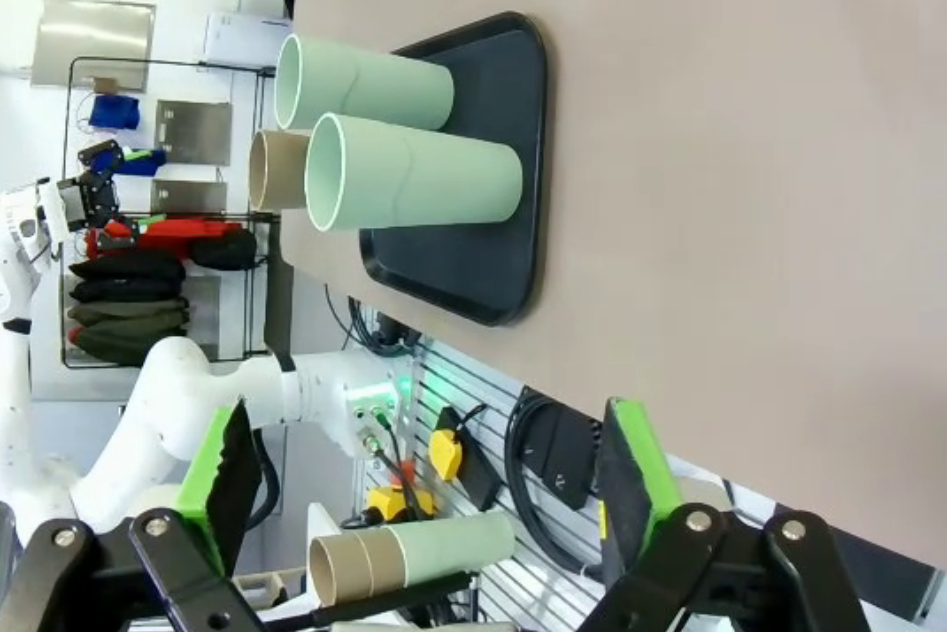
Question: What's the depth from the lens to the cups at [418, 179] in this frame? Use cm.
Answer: 46.2

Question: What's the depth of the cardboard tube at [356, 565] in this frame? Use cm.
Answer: 65.0

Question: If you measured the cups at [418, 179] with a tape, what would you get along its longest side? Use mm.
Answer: 174

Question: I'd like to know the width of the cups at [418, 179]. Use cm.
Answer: 7.2

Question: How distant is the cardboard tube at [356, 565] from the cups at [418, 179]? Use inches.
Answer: 17.8

